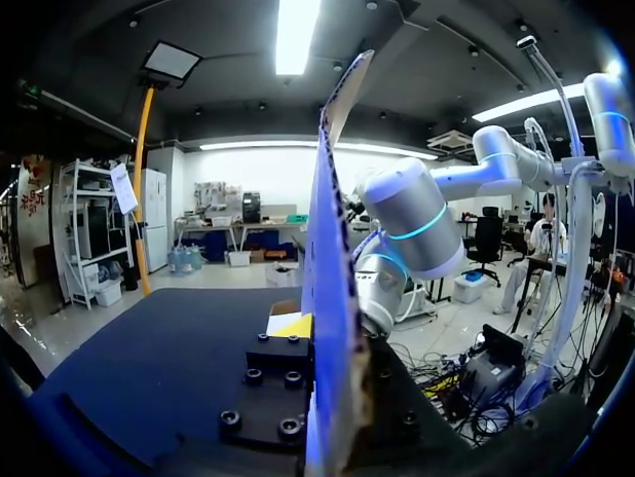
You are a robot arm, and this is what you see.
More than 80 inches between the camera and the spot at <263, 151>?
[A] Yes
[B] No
A
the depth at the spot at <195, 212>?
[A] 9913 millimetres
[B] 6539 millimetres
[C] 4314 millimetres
C
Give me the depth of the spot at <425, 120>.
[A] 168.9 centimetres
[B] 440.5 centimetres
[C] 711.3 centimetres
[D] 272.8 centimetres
B
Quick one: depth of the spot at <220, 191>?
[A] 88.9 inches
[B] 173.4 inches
B
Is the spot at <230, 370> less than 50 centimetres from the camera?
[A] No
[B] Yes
B
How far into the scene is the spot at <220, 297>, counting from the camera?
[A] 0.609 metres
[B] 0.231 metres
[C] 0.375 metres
A
